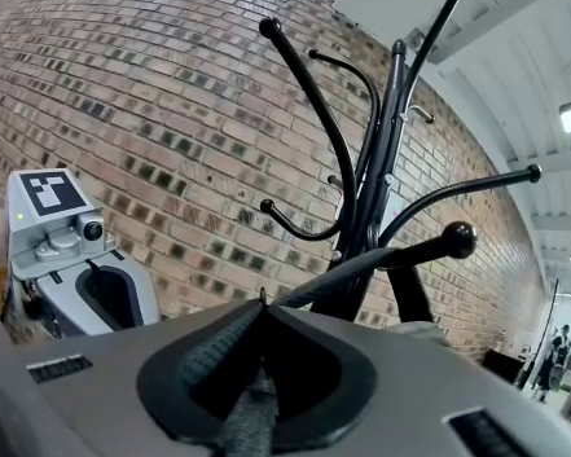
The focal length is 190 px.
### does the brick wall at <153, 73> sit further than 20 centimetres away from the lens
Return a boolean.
true

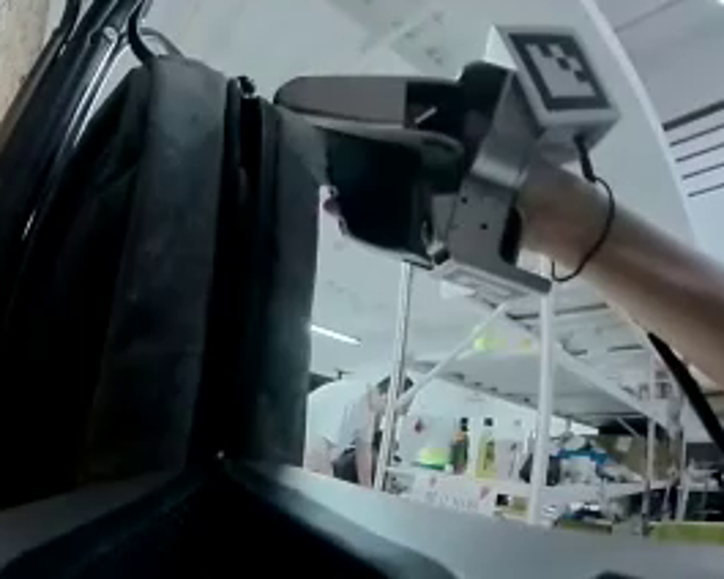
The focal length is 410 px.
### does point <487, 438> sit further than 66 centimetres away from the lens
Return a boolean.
true

